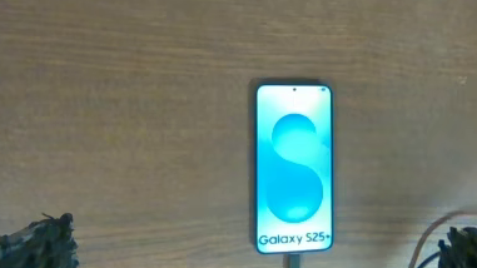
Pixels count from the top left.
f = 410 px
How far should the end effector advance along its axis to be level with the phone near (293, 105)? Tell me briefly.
Around 27.6 cm forward.
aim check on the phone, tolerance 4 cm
No
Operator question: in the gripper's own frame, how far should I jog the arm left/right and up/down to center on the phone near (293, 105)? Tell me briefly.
The gripper should go 2.5 cm right and 10.2 cm down.
